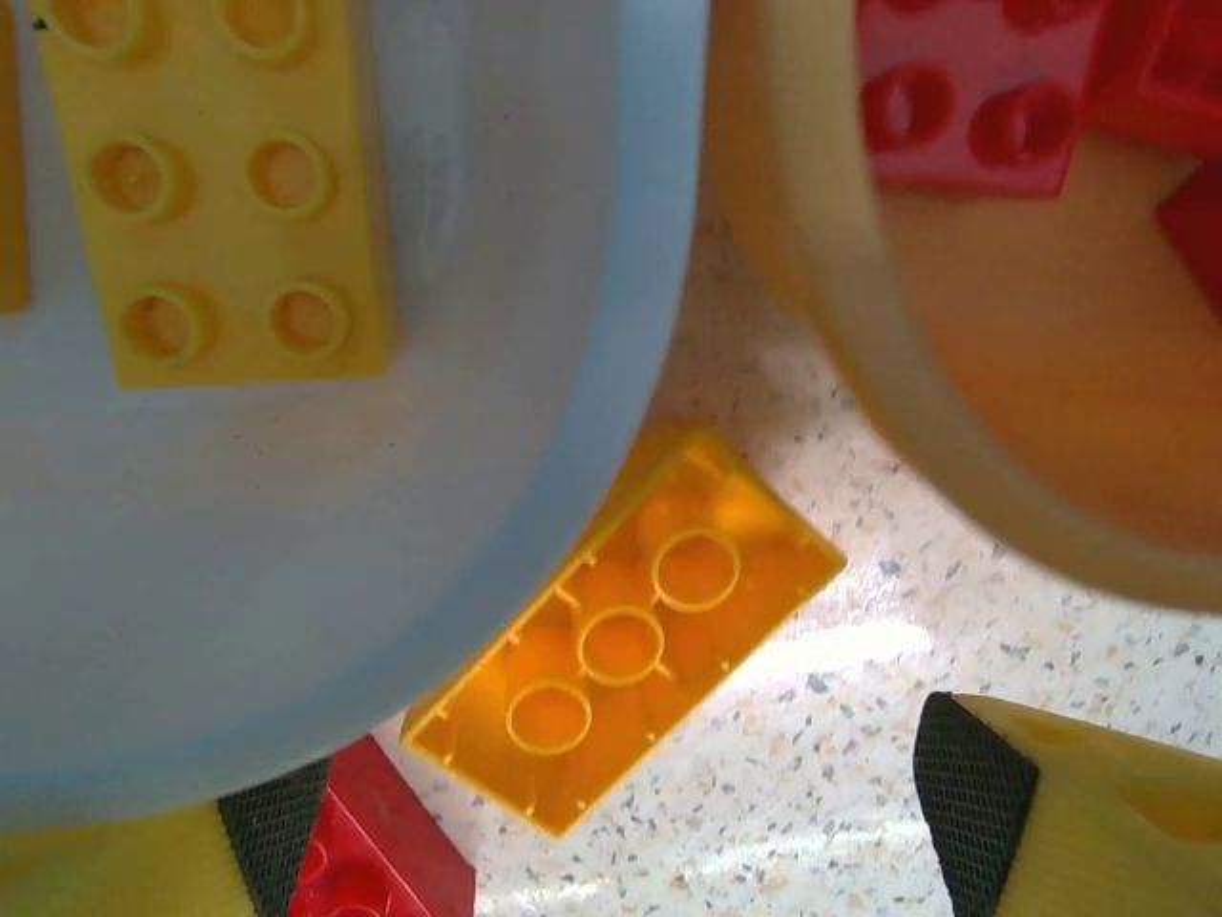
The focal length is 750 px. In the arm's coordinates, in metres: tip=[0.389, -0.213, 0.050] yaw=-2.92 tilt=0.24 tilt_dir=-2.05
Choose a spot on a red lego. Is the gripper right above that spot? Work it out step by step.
Red lego: at (384, 858)
Spot straight below the gripper: (603, 657)
Error right in the image ≈ -0.035 m
Error up in the image ≈ -0.035 m
Image right, in the arm's axes = (cos(yaw), sin(yaw)) = (cos(-2.92), sin(-2.92)) = (-0.976, -0.220)
Image up, in the arm's axes = (-sin(yaw), cos(yaw)) = (0.220, -0.976)
Move = error right × image right + error up × image up = -0.035 × (-0.976, -0.220) + (-0.035) × (0.220, -0.976) = (0.026, 0.042) m
New position = tip + move = (0.389, -0.213) + (0.026, 0.042) = (0.415, -0.171) m
Distance to move = √(0.026² + 0.042²) = 0.049 m
Lined up (within 0.02 m)? 0.049 ≥ 0.02, so no
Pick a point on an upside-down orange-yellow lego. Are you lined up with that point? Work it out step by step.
Upside-down orange-yellow lego: at (631, 639)
Spot straight below the gripper: (603, 657)
Error right in the image ≈ 0.005 m
Error up in the image ≈ 0.002 m
Image right, in the arm's axes = (cos(yaw), sin(yaw)) = (cos(-2.92), sin(-2.92)) = (-0.976, -0.220)
Image up, in the arm's axes = (-sin(yaw), cos(yaw)) = (0.220, -0.976)
Move = error right × image right + error up × image up = 0.005 × (-0.976, -0.220) + 0.002 × (0.220, -0.976) = (-0.004, -0.003) m
New position = tip + move = (0.389, -0.213) + (-0.004, -0.003) = (0.385, -0.216) m
Distance to move = √((-0.004)² + (-0.003)²) = 0.005 m
Lined up (within 0.02 m)? 0.005 < 0.02, so yes
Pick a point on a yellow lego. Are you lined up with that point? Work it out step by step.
Yellow lego: at (220, 182)
Spot straight below the gripper: (603, 657)
Error right in the image ≈ -0.044 m
Error up in the image ≈ 0.066 m
Image right, in the arm's axes = (cos(yaw), sin(yaw)) = (cos(-2.92), sin(-2.92)) = (-0.976, -0.220)
Image up, in the arm's axes = (-sin(yaw), cos(yaw)) = (0.220, -0.976)
Move = error right × image right + error up × image up = -0.044 × (-0.976, -0.220) + 0.066 × (0.220, -0.976) = (0.057, -0.055) m
New position = tip + move = (0.389, -0.213) + (0.057, -0.055) = (0.446, -0.268) m
Distance to move = √(0.057² + (-0.055)²) = 0.079 m
Lined up (within 0.02 m)? 0.079 ≥ 0.02, so no
